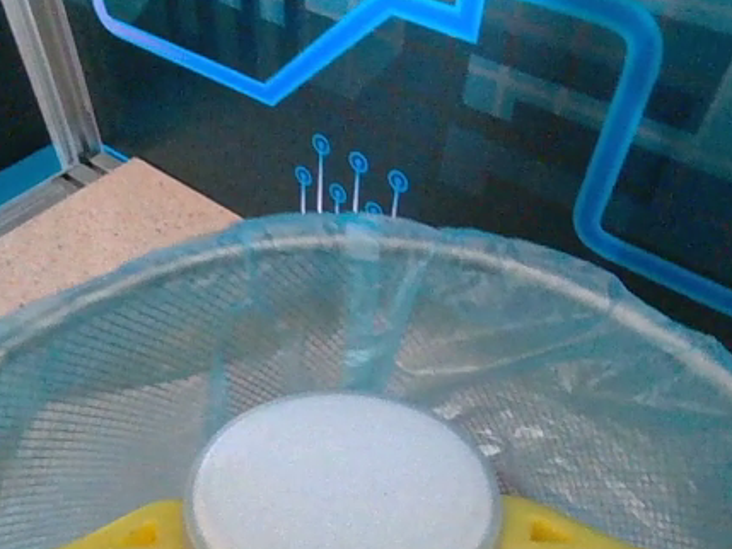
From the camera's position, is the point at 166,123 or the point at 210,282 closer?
the point at 210,282

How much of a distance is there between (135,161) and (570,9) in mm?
497

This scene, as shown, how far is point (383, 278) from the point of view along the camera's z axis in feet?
0.72

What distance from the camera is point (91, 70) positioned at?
0.67 m

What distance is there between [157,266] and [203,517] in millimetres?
142

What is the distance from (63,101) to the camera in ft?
2.27

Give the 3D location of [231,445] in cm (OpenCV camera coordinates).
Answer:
(-1.8, 2.2, 8.5)

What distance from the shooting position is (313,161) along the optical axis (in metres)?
0.55

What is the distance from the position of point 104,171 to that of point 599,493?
0.64 metres

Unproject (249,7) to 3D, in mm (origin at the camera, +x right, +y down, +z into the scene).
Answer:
(-86, -197, 494)

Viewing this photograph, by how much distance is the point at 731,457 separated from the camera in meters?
0.18

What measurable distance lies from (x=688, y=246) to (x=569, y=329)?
0.727 feet

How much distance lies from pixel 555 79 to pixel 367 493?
1.147 ft

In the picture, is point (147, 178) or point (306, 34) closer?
point (306, 34)

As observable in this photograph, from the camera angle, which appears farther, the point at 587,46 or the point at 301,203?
the point at 301,203

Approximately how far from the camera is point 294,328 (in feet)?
0.76

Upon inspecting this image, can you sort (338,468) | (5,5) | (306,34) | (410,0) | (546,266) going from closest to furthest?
(338,468) < (546,266) < (410,0) < (306,34) < (5,5)

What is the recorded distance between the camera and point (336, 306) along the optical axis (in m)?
0.23

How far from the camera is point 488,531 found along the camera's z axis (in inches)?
2.96

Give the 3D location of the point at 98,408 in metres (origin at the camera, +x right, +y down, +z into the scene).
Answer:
(-0.086, 0.043, 0.209)

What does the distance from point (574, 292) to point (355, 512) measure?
0.478 feet

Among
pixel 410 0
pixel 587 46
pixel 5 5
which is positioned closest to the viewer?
pixel 587 46

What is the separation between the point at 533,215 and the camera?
17.46 inches
